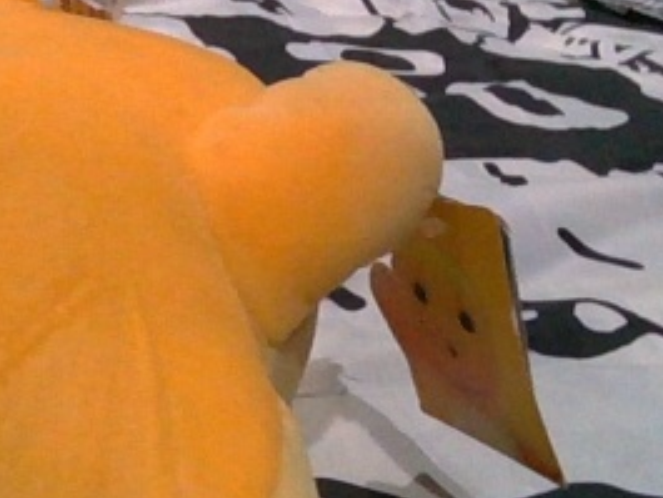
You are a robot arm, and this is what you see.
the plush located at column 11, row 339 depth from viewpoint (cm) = 12.1
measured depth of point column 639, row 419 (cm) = 31.2
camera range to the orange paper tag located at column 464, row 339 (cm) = 24.5
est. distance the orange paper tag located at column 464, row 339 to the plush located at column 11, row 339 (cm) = 14.2
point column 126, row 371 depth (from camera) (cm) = 13.0
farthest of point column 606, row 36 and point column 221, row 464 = point column 606, row 36
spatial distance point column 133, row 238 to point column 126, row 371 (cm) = 2.8
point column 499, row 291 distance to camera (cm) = 22.1
